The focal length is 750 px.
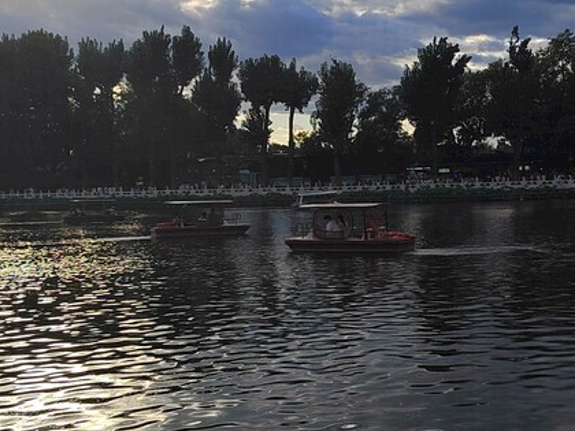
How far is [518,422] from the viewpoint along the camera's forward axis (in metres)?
12.0

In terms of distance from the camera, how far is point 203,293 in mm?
31108

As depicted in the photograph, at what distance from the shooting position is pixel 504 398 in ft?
44.4

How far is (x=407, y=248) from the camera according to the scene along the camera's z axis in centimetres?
4256

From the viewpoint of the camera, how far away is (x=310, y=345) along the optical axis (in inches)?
778

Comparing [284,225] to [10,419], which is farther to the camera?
[284,225]

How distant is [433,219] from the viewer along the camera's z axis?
240 feet

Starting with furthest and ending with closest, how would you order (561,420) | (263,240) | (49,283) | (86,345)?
(263,240) > (49,283) > (86,345) > (561,420)

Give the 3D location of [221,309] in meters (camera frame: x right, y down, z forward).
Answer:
(-2.24, 3.38, 26.72)

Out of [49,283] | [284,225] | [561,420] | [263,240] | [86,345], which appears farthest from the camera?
[284,225]

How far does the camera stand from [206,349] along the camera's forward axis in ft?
65.4

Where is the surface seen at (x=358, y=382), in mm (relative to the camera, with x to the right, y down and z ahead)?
(1508, 3546, 15564)

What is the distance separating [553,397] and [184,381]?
311 inches

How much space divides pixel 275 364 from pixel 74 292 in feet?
58.1

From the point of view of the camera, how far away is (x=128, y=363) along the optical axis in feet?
61.6

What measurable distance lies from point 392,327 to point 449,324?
1.71 meters

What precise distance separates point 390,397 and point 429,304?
1166 centimetres

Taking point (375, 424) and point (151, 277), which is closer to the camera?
point (375, 424)

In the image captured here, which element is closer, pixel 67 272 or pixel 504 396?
pixel 504 396

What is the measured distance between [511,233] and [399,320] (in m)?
34.4

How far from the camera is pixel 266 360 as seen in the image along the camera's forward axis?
18260mm

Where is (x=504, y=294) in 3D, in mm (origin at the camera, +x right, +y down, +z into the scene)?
(8037, 2960, 26774)

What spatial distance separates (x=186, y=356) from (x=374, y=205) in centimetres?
2327
